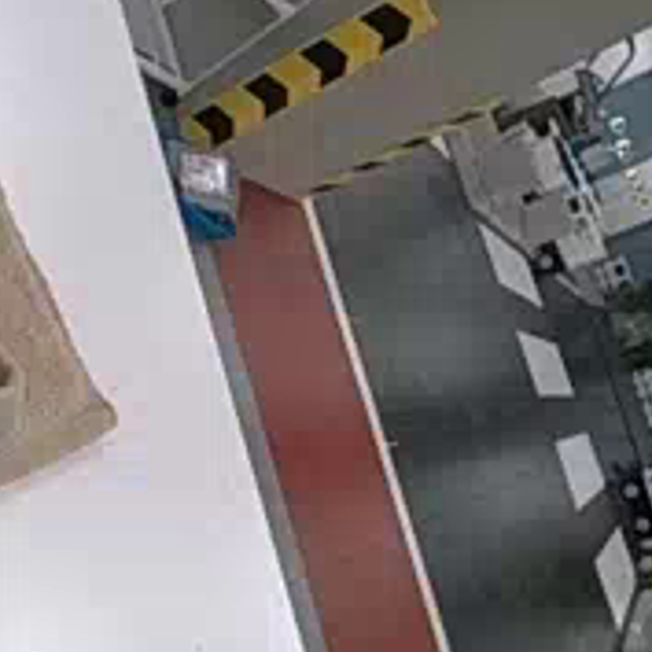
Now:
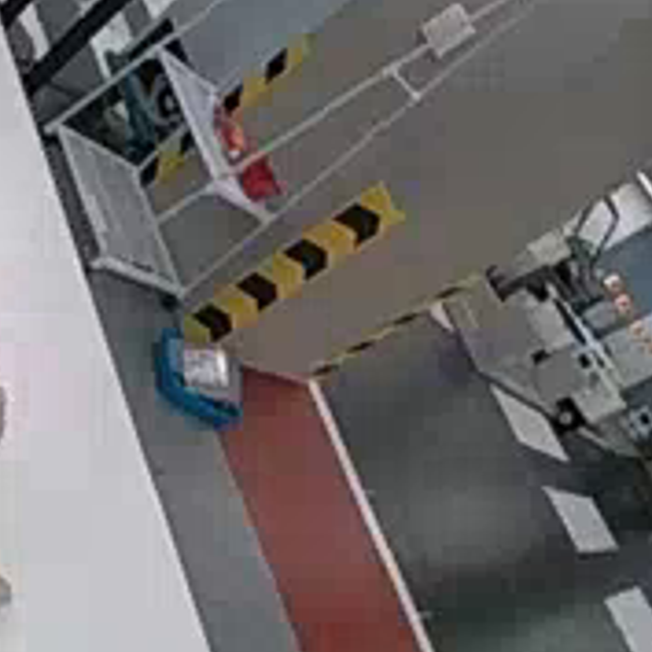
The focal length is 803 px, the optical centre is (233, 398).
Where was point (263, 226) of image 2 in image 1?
[281, 20]
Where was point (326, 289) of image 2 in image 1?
[340, 98]
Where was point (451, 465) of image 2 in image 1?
[432, 300]
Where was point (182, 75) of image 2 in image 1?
out of view
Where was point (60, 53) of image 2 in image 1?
out of view
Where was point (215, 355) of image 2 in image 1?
[216, 163]
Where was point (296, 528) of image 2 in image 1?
[280, 350]
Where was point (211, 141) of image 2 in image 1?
out of view
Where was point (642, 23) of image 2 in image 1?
out of view
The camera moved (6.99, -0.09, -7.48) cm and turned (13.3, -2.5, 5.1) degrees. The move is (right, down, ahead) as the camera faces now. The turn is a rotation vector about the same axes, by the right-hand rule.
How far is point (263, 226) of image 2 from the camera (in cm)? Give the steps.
Same point in image 1: (281, 20)
Lens distortion: small
Without the rotation = (281, 20) rotated by (-13.3, 2.5, -5.1) degrees = (288, 224)
Disparity in x = 288 - 263 = 25 px
Pixels from centre = 288 - 233 = 55 px
Depth = (focal length * move right - pixels from centre * move ahead) / disparity = (803 * 6.99 - 55 * (-7.48)) / 25 = (5612.97 - (-411.4)) / 25 = 6024.37 / 25 = 241.0 cm
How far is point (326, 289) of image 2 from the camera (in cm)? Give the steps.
Same point in image 1: (340, 98)
Lens distortion: small
Without the rotation = (340, 98) rotated by (-13.3, 2.5, -5.1) degrees = (351, 286)
Disparity in x = 351 - 326 = 25 px
Pixels from centre = 351 - 233 = 118 px
Depth = (focal length * move right - pixels from centre * move ahead) / disparity = (803 * 6.99 - 118 * (-7.48)) / 25 = (5612.97 - (-882.64)) / 25 = 6495.61 / 25 = 259.8 cm
